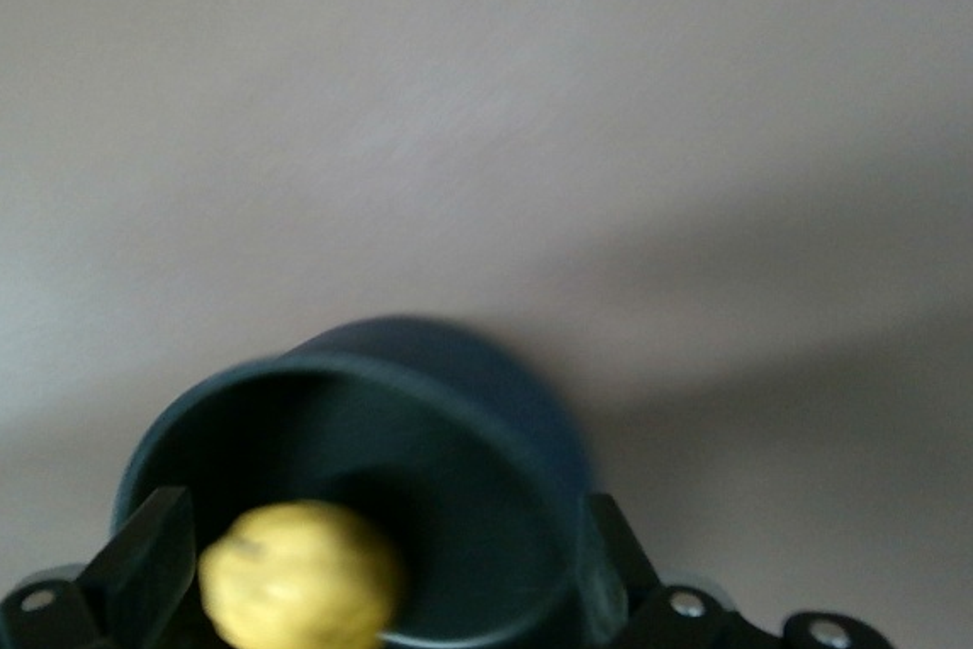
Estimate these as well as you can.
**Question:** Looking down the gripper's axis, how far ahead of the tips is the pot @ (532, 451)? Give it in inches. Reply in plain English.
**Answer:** Depth-wise, along the approach, the pot @ (532, 451) lies in front of the fingers by 1.8in.

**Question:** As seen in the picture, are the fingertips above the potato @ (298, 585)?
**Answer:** Yes.

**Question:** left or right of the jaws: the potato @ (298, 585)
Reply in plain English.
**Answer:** The potato @ (298, 585) lies to the gripper's left.

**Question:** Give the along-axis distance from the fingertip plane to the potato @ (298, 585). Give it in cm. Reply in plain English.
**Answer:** The forward distance from the fingertips along the gripper's pointing direction to the potato @ (298, 585) is 4.6cm.

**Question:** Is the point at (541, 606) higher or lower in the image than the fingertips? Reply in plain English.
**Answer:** In the image, the point at (541, 606) appears lower than the fingertips.

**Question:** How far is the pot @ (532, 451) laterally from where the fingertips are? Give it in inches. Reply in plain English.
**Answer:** Lining my fingers up with the pot @ (532, 451) takes a sideways move of 1.7in to the right.

